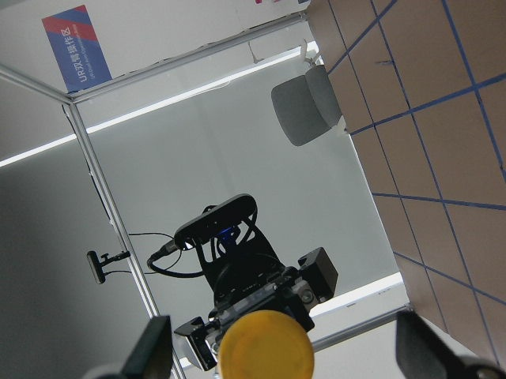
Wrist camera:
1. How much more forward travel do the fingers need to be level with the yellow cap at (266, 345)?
0.033 meters
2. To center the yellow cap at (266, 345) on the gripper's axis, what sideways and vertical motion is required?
left: 0.006 meters and down: 0.027 meters
